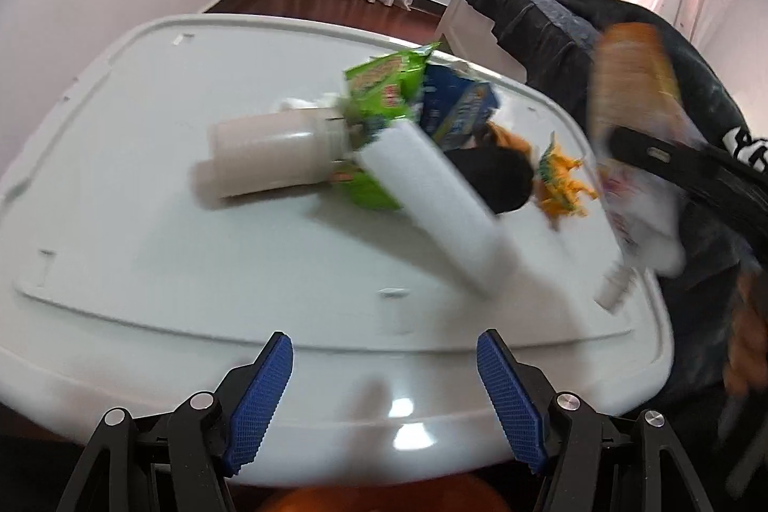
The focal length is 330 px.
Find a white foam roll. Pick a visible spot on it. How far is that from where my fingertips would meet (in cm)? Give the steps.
Where the fingertips would meet: at (386, 342), depth ≈ 13.1 cm
White foam roll: at (403, 159), depth ≈ 15.3 cm
Ahead = object depth - fingertip depth = 15.3 - 13.1 = 2.2 cm
Right of the fingertips ≈ 0.8 cm
Down from the fingertips ≈ -8.2 cm
Straight-line distance = sqrt(ahead^2 + right^2 + down^2) = sqrt(2.2^2 + 0.8^2 + (-8.2)^2) = 8.5 cm
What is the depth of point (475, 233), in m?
0.174
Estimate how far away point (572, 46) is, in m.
0.431
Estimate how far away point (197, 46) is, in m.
0.251
